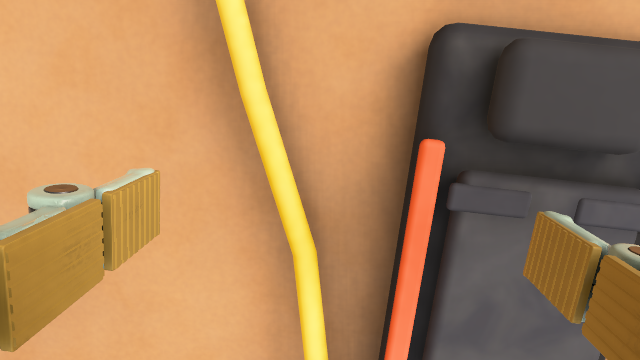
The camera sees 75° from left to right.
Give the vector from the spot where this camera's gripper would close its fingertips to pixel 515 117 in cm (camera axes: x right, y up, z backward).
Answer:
(8.9, 5.2, -1.4)

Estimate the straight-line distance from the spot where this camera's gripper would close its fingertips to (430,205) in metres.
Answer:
0.06

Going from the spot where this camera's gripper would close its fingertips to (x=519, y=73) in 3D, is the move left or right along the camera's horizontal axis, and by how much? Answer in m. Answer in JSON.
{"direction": "right", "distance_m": 0.089}

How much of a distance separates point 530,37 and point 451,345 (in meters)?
0.18

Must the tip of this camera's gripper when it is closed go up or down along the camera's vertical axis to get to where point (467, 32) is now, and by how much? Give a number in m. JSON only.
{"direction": "up", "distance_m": 0.101}

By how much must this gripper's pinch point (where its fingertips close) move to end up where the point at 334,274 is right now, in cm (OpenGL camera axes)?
(-0.1, -4.7, -9.8)

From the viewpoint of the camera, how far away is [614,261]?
0.14 metres

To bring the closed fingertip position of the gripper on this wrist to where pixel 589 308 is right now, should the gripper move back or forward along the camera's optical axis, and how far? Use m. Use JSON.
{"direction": "back", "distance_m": 0.048}

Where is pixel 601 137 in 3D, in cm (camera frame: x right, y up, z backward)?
(14.5, 2.2, -21.4)

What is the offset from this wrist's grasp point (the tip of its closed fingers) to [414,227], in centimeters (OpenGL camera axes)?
(4.2, -0.7, -3.7)

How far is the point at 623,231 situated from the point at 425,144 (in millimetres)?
121

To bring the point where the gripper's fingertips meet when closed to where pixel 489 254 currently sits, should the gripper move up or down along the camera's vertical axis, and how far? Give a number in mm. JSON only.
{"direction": "down", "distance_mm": 22}

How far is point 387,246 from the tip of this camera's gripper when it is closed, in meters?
0.10

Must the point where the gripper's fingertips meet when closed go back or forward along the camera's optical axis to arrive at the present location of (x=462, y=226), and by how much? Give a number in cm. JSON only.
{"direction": "forward", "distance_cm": 3.5}

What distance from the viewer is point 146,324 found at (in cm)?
31.4

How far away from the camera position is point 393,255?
11.47 inches

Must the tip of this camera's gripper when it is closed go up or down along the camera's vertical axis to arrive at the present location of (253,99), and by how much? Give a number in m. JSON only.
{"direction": "up", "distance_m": 0.067}

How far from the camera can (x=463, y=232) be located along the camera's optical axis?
23.5cm

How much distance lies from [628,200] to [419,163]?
115mm

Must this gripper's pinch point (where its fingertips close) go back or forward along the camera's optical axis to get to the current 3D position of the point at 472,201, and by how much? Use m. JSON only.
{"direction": "forward", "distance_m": 0.029}
